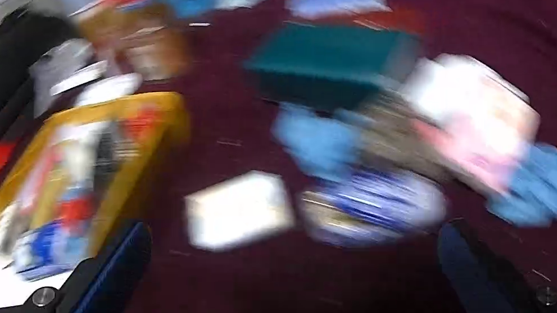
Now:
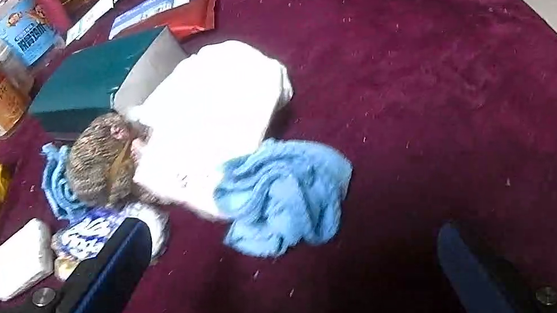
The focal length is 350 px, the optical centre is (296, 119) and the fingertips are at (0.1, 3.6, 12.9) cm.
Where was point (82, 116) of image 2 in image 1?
[326, 86]
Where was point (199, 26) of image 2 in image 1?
[422, 36]
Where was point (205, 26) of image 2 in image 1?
[427, 38]
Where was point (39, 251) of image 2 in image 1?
[272, 203]
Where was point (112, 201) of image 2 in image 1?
[388, 167]
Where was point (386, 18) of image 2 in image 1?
out of view
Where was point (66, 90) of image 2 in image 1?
[302, 58]
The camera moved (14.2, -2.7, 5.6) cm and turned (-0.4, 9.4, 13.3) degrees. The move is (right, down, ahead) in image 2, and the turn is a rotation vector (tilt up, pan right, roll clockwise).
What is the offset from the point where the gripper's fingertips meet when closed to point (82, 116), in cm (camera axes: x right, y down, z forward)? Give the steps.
In image 1: (326, 86)
Lens distortion: too large to triangulate
Depth by eye ~ 23.5 cm
Right of the camera ~ -16.6 cm
Down from the camera ~ -0.2 cm
Offset = (right, down, depth) - fingertips = (-16.6, -0.2, 23.5) - (0.1, 3.6, 12.9) = (-16.7, -3.8, 10.6) cm
Between the fingers? no
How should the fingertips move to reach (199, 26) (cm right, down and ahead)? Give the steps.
In image 1: (422, 36)
Lens distortion: too large to triangulate
Depth by eye ~ 33.6 cm
Right of the camera ~ -9.8 cm
Down from the camera ~ -9.4 cm
Offset = (right, down, depth) - fingertips = (-9.8, -9.4, 33.6) - (0.1, 3.6, 12.9) = (-9.9, -13.0, 20.7) cm
Between the fingers? no
